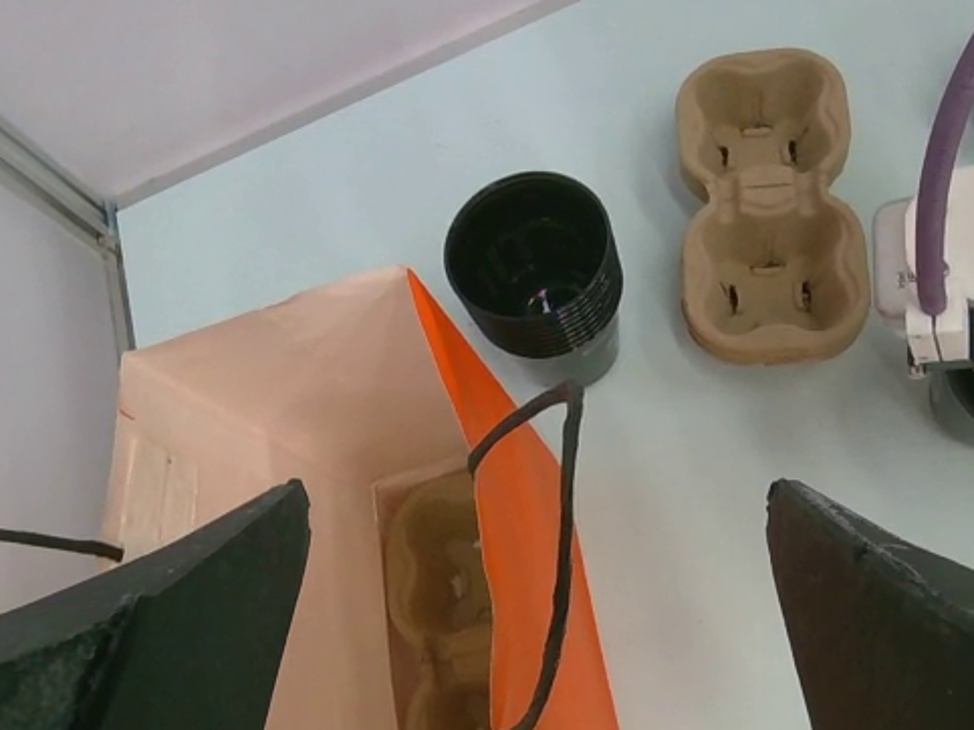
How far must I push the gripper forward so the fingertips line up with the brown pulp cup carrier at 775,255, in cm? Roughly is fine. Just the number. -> 30
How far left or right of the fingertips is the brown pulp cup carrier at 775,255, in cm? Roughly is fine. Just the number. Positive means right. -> 15
